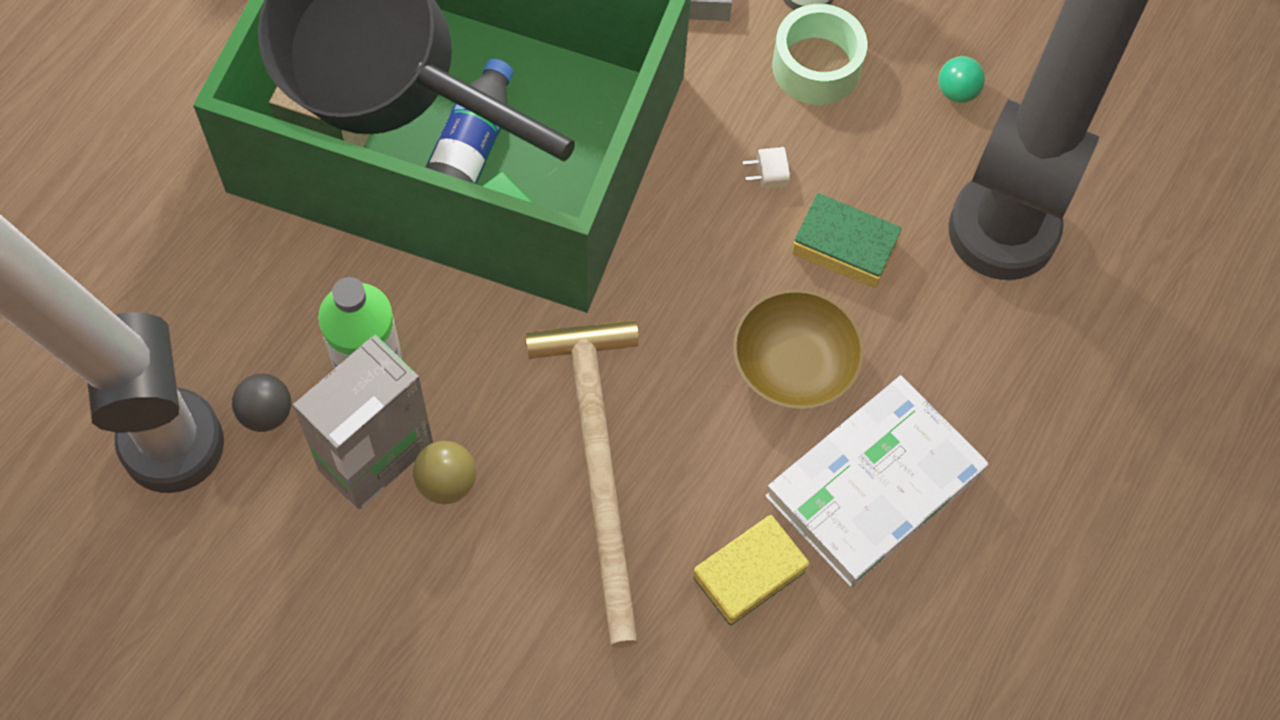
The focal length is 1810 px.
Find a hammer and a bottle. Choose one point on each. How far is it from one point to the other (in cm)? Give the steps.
Hammer: pixel (598, 455), depth ≈ 173.9 cm
Bottle: pixel (469, 131), depth ≈ 184.4 cm
Offset across the image ≈ 35.2 cm
Depth offset = 184.4 − 173.9 = 10.5 cm
Distance = √(offset across the image² + depth offset²) = √(35.2² + 10.5²) = 36.7 cm
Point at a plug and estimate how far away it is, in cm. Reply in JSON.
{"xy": [771, 168], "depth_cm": 187.2}
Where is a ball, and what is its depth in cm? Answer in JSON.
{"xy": [961, 79], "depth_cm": 189.9}
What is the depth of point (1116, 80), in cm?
195.7
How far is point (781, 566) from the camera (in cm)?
169.6
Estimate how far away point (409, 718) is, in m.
1.658
